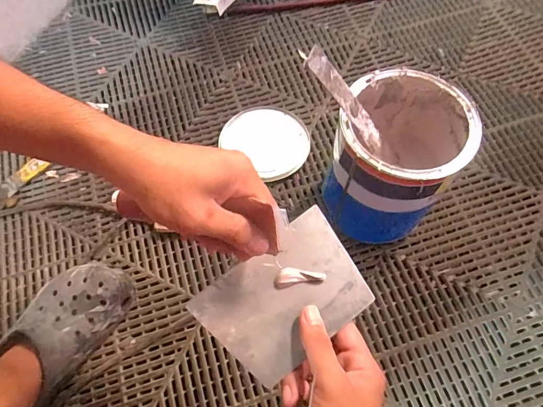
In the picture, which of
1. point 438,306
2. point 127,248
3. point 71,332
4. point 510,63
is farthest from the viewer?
point 510,63

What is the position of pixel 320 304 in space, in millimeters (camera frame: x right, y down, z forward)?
(41, 84, 333)

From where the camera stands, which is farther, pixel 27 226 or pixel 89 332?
pixel 27 226

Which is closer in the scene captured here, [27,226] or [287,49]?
[27,226]

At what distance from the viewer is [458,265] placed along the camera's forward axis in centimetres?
58.8

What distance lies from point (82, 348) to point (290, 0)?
73.9cm

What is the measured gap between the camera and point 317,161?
68.0 cm

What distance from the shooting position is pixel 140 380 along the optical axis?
54.7cm

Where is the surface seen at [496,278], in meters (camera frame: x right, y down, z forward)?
(0.323, 0.107, 0.573)

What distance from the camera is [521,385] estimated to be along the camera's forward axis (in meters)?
0.52

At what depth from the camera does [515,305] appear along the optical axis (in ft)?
1.82

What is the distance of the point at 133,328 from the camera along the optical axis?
0.58 meters

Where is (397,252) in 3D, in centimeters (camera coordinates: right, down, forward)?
(19.1, 7.4, 60.6)

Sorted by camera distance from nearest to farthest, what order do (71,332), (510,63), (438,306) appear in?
(71,332) → (438,306) → (510,63)

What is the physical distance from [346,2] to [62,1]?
578 mm

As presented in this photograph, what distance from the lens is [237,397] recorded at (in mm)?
535

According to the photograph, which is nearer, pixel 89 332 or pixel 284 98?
pixel 89 332

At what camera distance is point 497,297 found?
0.56 m

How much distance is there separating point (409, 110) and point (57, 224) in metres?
0.57

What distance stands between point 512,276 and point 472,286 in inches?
2.29

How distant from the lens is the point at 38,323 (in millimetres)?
505

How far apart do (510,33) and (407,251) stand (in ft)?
1.59

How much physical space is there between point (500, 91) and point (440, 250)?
12.95 inches
